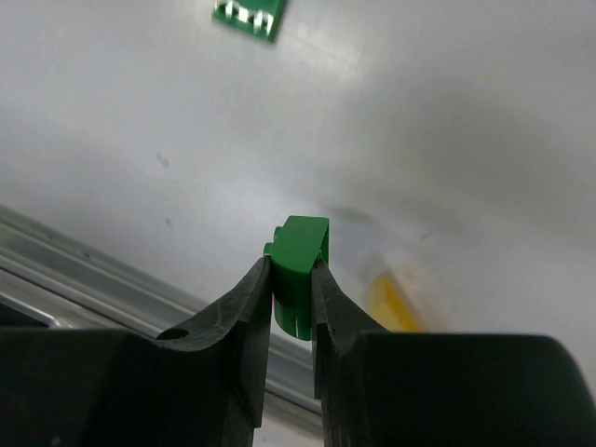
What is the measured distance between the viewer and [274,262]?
13.8cm

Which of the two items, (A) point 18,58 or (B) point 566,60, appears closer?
(B) point 566,60

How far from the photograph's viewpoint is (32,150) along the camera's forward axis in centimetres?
23.6

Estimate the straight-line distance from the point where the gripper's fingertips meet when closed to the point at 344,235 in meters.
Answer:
0.08

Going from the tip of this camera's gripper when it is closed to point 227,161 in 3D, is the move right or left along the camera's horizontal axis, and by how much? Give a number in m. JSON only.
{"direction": "left", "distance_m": 0.041}

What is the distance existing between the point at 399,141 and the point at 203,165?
115mm

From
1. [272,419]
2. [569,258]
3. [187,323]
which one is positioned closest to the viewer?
[187,323]

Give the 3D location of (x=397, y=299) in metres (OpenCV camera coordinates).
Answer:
(0.056, 0.049, 0.227)

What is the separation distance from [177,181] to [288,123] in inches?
3.12

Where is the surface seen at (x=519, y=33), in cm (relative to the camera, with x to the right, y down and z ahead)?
(10.2, -9.0, 17.2)

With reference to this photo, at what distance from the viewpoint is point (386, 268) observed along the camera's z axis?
0.22 metres

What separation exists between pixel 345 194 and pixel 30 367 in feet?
0.62

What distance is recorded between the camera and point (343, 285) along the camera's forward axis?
0.760ft

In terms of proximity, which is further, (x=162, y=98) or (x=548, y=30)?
(x=162, y=98)

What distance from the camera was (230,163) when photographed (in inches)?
8.54

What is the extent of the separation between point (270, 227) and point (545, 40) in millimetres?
172

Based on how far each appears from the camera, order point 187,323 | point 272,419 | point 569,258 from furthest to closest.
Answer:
1. point 272,419
2. point 569,258
3. point 187,323

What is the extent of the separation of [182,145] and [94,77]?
0.06 metres

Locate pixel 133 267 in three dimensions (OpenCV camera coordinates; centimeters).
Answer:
(-12.1, 3.3, 25.5)

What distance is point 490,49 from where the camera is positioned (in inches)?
6.94

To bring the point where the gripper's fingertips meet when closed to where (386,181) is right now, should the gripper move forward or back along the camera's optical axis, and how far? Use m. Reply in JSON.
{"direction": "forward", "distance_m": 0.057}

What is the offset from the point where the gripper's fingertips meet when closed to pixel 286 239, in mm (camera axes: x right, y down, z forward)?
(-2, -11, 2)

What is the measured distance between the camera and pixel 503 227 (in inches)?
8.01

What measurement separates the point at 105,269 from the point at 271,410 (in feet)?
0.53

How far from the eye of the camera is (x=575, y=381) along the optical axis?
0.03 m

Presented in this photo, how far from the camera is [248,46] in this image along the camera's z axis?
0.635ft
